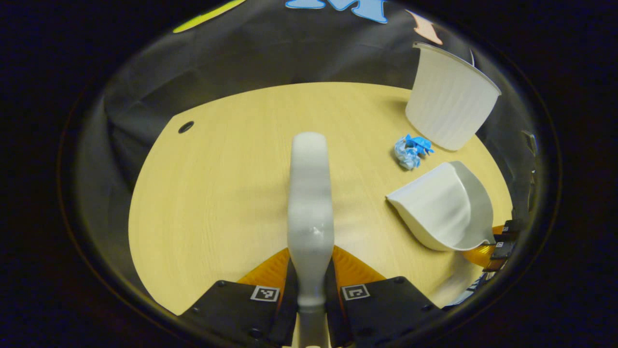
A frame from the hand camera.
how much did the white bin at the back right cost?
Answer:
can't tell from the photo
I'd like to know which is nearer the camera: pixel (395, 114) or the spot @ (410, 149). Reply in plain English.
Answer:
From the camera's viewpoint, the closer of pixel (395, 114) and the spot @ (410, 149) is the spot @ (410, 149).
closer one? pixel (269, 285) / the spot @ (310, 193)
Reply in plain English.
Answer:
Between pixel (269, 285) and the spot @ (310, 193), the one closer to the camera is pixel (269, 285).
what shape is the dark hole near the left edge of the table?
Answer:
a small oval
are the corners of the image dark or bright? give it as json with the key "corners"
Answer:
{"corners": "dark"}
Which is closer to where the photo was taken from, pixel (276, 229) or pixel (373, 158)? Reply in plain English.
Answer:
Of pixel (373, 158) and pixel (276, 229), the one nearer the lens is pixel (276, 229).
